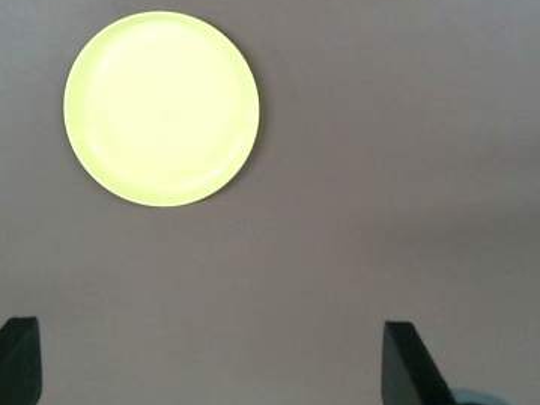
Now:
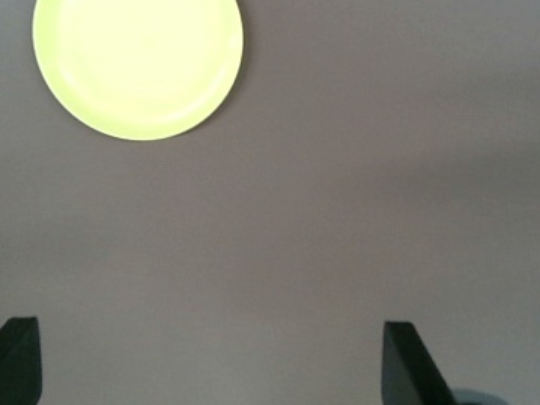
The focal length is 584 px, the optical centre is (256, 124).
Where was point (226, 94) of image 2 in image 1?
[242, 163]
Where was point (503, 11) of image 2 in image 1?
[502, 87]
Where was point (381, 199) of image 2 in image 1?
[390, 265]
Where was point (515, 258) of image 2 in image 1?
[523, 325]
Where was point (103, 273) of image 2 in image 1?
[119, 336]
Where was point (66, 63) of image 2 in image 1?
[93, 133]
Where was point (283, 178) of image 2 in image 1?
[296, 244]
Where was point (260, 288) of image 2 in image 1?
[273, 353]
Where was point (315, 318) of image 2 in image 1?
[327, 385]
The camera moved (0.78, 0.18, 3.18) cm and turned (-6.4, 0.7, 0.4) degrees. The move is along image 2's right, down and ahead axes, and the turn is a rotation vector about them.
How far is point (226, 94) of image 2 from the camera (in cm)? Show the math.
Match in image 1: (242, 163)
Lens distortion: small
With the camera's turn undone = (242, 163) rotated by (6.4, -0.7, -0.4) degrees = (235, 98)
Disparity in x = 235 - 226 = 9 px, too small to triangulate
Estimated depth ≈ 52.1 cm
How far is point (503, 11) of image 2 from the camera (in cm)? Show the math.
Match in image 1: (502, 87)
Lens distortion: small
With the camera's turn undone = (502, 87) rotated by (6.4, -0.7, -0.4) degrees = (496, 19)
Disparity in y = 19 - 11 = 8 px, too small to triangulate
Estimated depth ≈ 51.2 cm
